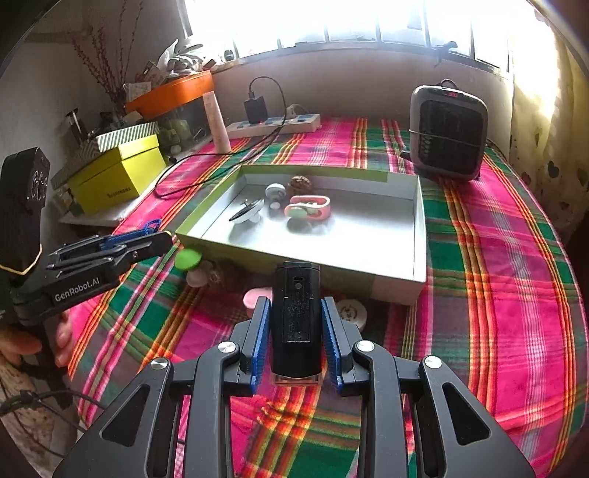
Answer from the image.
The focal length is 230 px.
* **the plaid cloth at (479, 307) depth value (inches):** 6
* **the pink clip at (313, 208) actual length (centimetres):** 5
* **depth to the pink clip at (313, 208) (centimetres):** 24
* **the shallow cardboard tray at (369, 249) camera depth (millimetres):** 207
